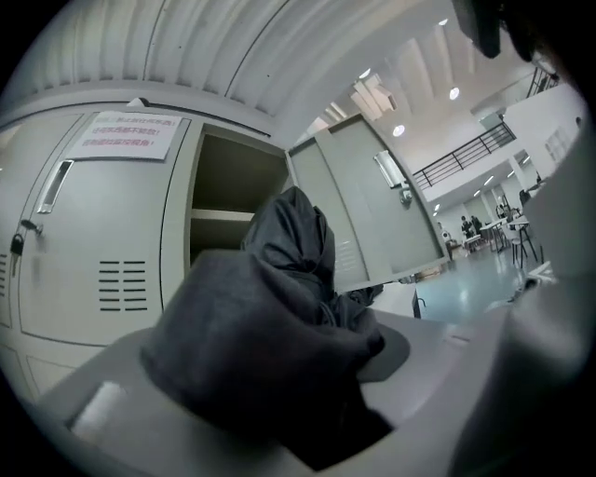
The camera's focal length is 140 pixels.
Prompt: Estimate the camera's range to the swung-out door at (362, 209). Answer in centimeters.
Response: 27.4

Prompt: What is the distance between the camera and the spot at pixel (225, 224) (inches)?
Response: 11.1

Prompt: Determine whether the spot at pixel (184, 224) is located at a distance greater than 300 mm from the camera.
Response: No

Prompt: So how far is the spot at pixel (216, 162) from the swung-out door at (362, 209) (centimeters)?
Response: 40.9

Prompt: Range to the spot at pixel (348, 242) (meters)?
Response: 0.290

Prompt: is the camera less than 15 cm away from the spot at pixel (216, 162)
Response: No

